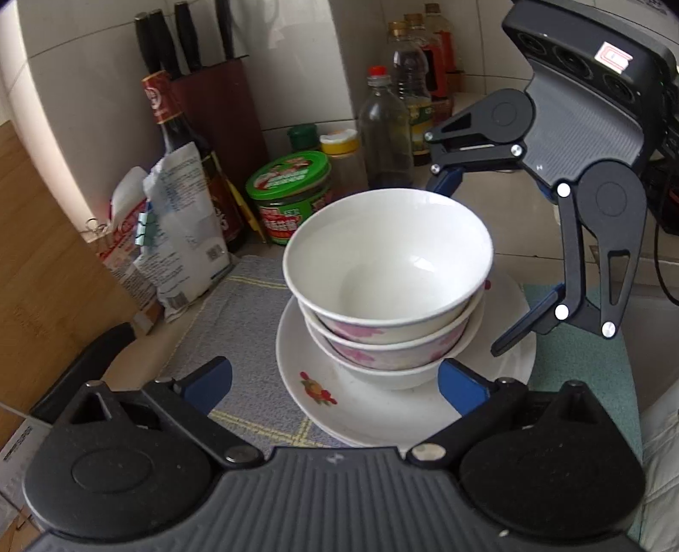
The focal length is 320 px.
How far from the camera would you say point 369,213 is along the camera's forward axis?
204 millimetres

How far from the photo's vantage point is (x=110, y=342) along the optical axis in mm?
218

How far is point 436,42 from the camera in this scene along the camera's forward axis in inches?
16.24

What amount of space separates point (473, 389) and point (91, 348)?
0.276 metres

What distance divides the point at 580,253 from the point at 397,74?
0.398m

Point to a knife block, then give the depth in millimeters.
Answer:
(218, 112), 337 millimeters

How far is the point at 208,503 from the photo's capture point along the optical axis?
3.9cm

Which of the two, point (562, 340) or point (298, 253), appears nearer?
point (298, 253)

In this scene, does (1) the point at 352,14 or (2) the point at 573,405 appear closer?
(2) the point at 573,405

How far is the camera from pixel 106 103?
0.894 ft

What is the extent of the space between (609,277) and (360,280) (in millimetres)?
146

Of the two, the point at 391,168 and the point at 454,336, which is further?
the point at 391,168

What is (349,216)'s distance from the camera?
202 millimetres

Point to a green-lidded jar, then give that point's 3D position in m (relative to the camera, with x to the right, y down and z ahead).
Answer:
(292, 185), at (-0.049, -0.095, 0.324)

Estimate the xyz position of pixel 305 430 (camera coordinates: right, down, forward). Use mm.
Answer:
(-24, 110, 208)

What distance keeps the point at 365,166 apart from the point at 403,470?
403mm

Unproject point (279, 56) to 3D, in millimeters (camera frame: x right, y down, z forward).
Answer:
(-79, -297, 350)

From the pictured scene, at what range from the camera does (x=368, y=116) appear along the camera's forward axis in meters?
0.363

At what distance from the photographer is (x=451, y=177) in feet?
0.640

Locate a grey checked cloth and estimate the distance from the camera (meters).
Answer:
[244, 304], 0.313 meters
